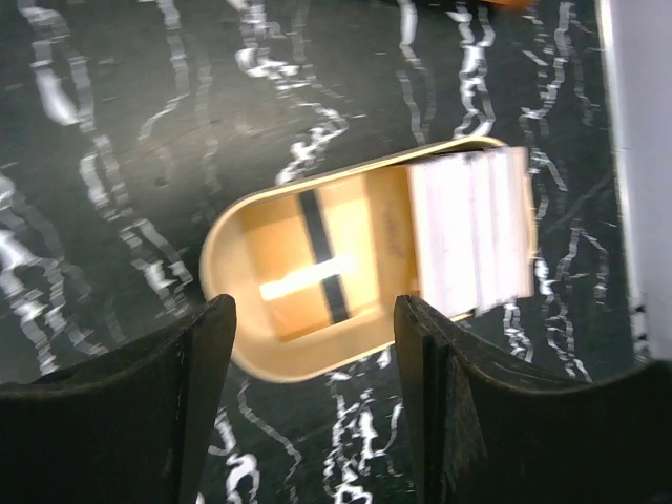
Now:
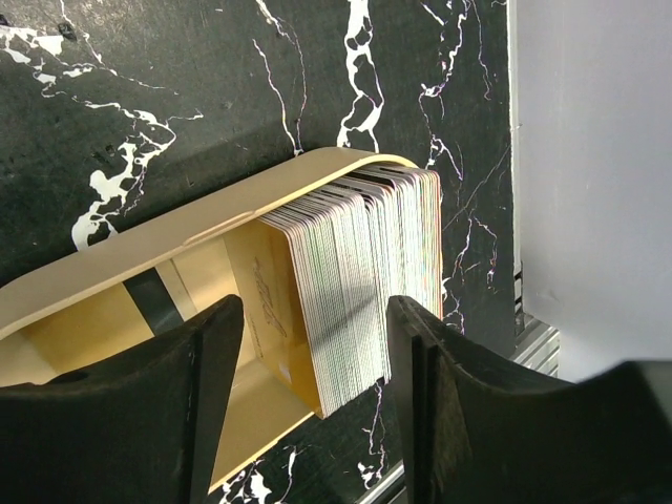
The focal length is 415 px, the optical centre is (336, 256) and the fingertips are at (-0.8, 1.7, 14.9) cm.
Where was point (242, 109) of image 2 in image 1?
[388, 114]
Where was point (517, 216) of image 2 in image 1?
[630, 239]
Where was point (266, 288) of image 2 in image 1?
[394, 223]
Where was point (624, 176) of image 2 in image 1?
out of view
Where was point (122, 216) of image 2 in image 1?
[307, 171]
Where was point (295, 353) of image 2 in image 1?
[409, 286]
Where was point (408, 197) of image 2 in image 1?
[500, 162]
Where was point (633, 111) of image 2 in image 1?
out of view
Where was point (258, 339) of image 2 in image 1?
[382, 278]
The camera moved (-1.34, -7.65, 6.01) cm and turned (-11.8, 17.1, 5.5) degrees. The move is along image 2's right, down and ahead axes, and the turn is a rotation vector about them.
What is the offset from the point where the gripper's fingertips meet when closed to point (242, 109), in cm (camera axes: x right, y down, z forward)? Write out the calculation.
Match in image 1: (388, 114)
Lens distortion: small
Corrected for the turn = (388, 114) rotated by (11.8, -17.1, -5.5) degrees = (242, 8)
Shift in y = 8 - 109 = -101 px
Pixels from centre = 8 - 256 = -248 px
Depth = (focal length * move down - pixels from centre * move ahead) / shift = (415 * (-7.65) - (-248) * 6.01) / (-101) = (-3174.75 - (-1490.48)) / (-101) = -1684.27 / (-101) = 16.7 cm
Right of the camera = (x - centre x) * depth / focal length = (242 - 336) * 16.7 / 415 = -3.8 cm
Down from the camera = (y - centre y) * depth / focal length = (109 - 256) * 16.7 / 415 = -5.9 cm
Offset = (right, down, depth) - fingertips = (-3.8, -5.9, 16.7) - (-0.8, 1.7, 14.9) = (-3.0, -7.6, 1.8) cm
Between the fingers? no
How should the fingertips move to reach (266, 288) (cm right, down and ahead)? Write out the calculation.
Match in image 1: (394, 223)
Lens distortion: small
Corrected for the turn = (394, 223) rotated by (11.8, -17.1, -5.5) degrees = (261, 134)
Shift in y = 134 - 288 = -154 px
Pixels from centre = 134 - 256 = -122 px
Depth = (focal length * move down - pixels from centre * move ahead) / shift = (415 * (-7.65) - (-122) * 6.01) / (-154) = (-3174.75 - (-733.22)) / (-154) = -2441.53 / (-154) = 15.9 cm
Right of the camera = (x - centre x) * depth / focal length = (266 - 336) * 15.9 / 415 = -2.7 cm
Down from the camera = (y - centre y) * depth / focal length = (288 - 256) * 15.9 / 415 = 1.2 cm
Offset = (right, down, depth) - fingertips = (-2.7, 1.2, 15.9) - (-0.8, 1.7, 14.9) = (-1.9, -0.5, 1.0) cm
Between the fingers? maybe
